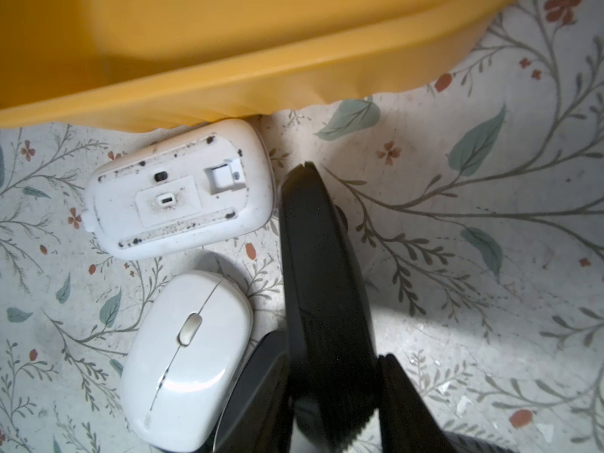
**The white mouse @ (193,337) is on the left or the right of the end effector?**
left

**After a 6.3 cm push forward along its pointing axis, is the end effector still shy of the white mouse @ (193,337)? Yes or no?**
no

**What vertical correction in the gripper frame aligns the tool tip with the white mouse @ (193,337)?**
down: 2.4 cm

